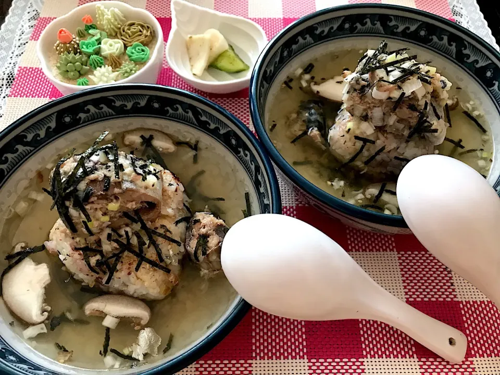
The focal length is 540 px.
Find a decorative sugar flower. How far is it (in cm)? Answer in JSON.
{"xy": [136, 33], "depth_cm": 51.7}
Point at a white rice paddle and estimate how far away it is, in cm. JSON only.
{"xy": [319, 280], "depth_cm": 30.5}
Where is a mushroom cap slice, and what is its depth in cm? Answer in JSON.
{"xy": [119, 308], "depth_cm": 34.9}
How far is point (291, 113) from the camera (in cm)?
43.9
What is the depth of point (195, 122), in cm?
39.4
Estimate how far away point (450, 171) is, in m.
0.325
